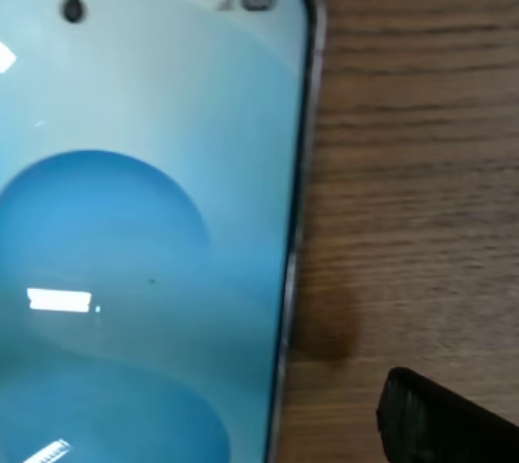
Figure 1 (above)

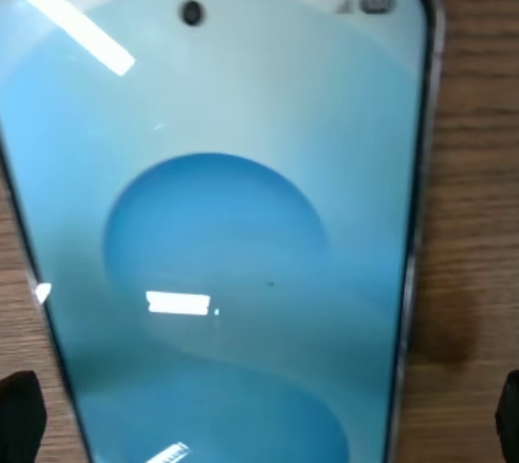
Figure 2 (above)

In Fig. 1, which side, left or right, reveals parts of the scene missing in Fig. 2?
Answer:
right
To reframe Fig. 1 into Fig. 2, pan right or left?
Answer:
left
